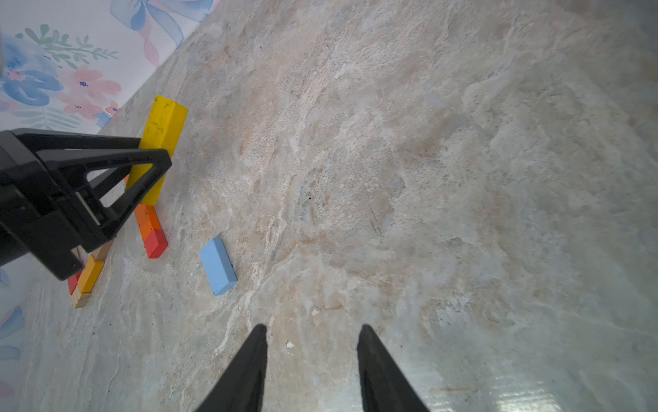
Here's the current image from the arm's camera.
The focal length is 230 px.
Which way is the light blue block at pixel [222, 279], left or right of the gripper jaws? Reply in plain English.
Left, judging by the image.

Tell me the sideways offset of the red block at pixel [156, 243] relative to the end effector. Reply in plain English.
For the red block at pixel [156, 243]: 23.8 cm to the left.

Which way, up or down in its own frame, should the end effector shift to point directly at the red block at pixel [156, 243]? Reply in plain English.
To aim directly at the red block at pixel [156, 243], the end effector must shift, in its own frame, down.

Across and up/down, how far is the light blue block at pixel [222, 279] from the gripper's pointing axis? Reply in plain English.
To line the gripper up with the light blue block at pixel [222, 279] in its own frame, it should move 11.1 cm to the left and 10.8 cm down.

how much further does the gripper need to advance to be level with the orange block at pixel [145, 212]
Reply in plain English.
Close to 26.6 cm.

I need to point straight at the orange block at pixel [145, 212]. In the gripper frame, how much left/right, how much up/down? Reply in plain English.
Aligning the claw with the orange block at pixel [145, 212] in the gripper's own frame takes 27.8 cm to the left and 8.8 cm down.

